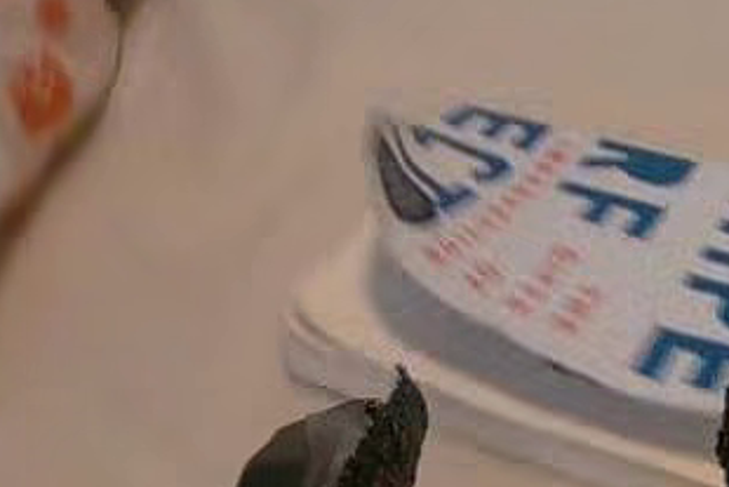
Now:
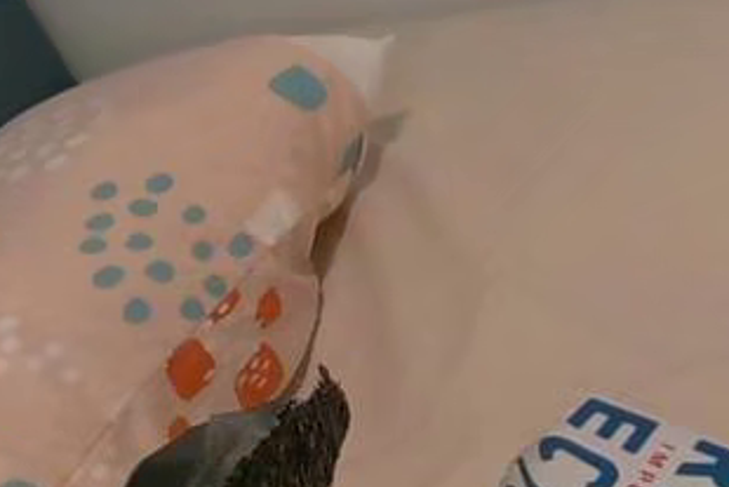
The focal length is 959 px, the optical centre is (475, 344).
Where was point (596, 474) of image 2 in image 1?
[483, 164]
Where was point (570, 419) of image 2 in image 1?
[445, 117]
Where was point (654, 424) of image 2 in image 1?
[545, 126]
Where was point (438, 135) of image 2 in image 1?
out of view
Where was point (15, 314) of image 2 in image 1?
out of view
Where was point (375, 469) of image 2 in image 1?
[192, 200]
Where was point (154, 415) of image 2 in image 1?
out of view
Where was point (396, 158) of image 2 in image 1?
out of view
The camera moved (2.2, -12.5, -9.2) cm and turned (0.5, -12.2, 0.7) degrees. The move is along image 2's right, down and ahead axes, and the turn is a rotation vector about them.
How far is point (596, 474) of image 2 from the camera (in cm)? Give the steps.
Same point in image 1: (483, 164)
Lens distortion: small
With the camera's turn undone = (483, 164) rotated by (-0.5, 12.2, -0.7) degrees = (688, 167)
Disparity in y = 167 - 474 = -307 px
Pixels from centre = 167 - 344 = -177 px
Depth = (focal length * move down - pixels from centre * move ahead) / disparity = (959 * (-12.5) - (-177) * (-9.2)) / (-307) = (-11987.5 - 1628.4) / (-307) = -13615.9 / (-307) = 44.4 cm
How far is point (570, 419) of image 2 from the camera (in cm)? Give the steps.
Same point in image 1: (445, 117)
Lens distortion: small
With the camera's turn undone = (445, 117) rotated by (-0.5, 12.2, -0.7) degrees = (648, 121)
Disparity in y = 121 - 419 = -298 px
Pixels from centre = 121 - 344 = -223 px
Depth = (focal length * move down - pixels from centre * move ahead) / disparity = (959 * (-12.5) - (-223) * (-9.2)) / (-298) = (-11987.5 - 2051.6) / (-298) = -14039.1 / (-298) = 47.1 cm
